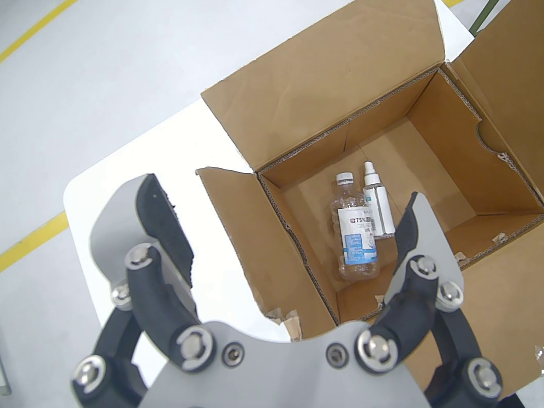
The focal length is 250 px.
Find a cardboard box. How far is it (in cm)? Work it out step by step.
Position in the image: (506, 134)
Endpoints: (327, 17), (534, 356)
Apparent size = sqrt((534 - 327)^2 + (356 - 17)^2) = 397 px
True size ≈ 42.6 cm
Distance from the camera = focal length * true size / apparent size = 250 * 42.6 / 397 = 26.8 cm
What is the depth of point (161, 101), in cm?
130.2
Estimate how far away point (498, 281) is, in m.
0.260
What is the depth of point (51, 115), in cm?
140.4
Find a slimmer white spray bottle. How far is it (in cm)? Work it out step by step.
Position in the image: (374, 190)
Endpoints: (368, 161), (385, 237)
Apparent size = sqrt((385 - 368)^2 + (237 - 161)^2) = 78 px
True size ≈ 13.9 cm
Distance from the camera = focal length * true size / apparent size = 250 * 13.9 / 78 = 44.6 cm
